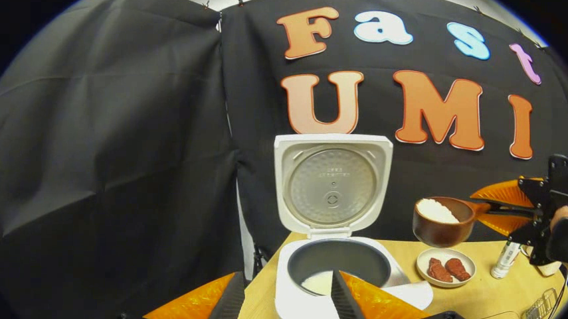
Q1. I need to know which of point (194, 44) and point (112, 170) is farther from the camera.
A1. point (194, 44)

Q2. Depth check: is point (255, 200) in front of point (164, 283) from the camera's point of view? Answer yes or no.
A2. no

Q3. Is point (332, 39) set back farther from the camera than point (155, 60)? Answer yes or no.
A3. yes

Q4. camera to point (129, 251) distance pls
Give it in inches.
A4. 17.6in

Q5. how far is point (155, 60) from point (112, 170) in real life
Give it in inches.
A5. 17.7in

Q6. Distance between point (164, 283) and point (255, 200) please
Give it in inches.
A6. 23.9in

